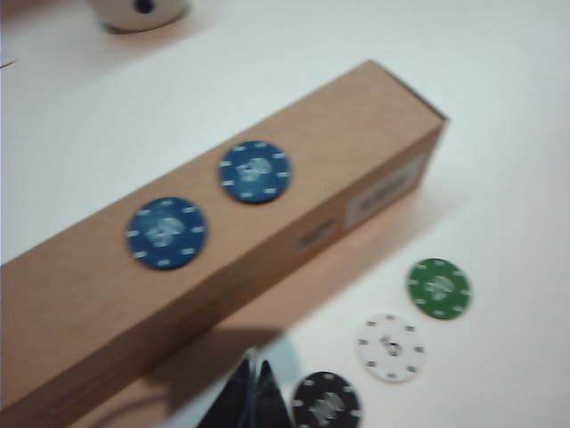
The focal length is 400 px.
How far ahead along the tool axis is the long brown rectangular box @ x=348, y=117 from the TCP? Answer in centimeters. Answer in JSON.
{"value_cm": 16.7}

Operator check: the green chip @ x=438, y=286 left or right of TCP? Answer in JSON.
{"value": "right"}

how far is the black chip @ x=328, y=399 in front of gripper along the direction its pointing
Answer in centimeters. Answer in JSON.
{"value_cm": 8.5}

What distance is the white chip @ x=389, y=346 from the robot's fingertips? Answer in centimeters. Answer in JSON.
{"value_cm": 16.4}

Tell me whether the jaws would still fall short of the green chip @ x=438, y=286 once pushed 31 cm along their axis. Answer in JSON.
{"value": false}

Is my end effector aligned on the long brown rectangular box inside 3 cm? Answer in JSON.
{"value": false}

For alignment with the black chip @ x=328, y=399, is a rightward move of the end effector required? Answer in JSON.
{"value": true}

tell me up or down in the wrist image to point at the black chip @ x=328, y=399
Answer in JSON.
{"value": "down"}

